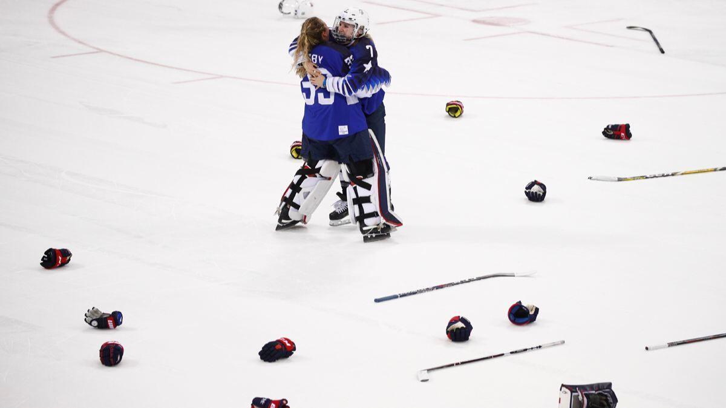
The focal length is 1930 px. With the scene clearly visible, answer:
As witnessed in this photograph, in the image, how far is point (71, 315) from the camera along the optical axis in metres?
9.43

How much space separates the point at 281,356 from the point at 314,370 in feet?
0.60

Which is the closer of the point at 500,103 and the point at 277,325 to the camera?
the point at 277,325

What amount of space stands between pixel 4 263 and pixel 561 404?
467 centimetres

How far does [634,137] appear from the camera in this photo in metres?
16.3

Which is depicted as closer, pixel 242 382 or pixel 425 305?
pixel 242 382

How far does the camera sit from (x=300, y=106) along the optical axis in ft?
60.4

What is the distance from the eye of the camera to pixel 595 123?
56.7 ft

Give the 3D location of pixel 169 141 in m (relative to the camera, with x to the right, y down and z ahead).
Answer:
(-1.60, -0.51, 15.91)

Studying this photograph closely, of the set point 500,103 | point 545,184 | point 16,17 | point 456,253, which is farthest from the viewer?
point 16,17

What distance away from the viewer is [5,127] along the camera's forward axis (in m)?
16.3

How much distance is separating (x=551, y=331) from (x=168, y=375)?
1909 mm

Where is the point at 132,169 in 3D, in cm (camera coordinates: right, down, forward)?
(-172, -25, 1437)

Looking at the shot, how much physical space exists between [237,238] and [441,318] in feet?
8.50

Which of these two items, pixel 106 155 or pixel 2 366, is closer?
pixel 2 366

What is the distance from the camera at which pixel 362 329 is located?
9211 millimetres

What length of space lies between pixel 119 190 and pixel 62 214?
107 centimetres

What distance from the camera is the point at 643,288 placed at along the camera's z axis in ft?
33.0

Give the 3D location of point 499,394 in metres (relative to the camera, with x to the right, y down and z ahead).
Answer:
(0.56, 0.78, 7.90)

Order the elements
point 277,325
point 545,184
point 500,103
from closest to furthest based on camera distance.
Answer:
point 277,325, point 545,184, point 500,103

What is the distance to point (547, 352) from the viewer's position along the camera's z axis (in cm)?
866

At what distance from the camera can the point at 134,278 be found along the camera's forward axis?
34.1ft

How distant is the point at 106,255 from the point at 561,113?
7.76 metres
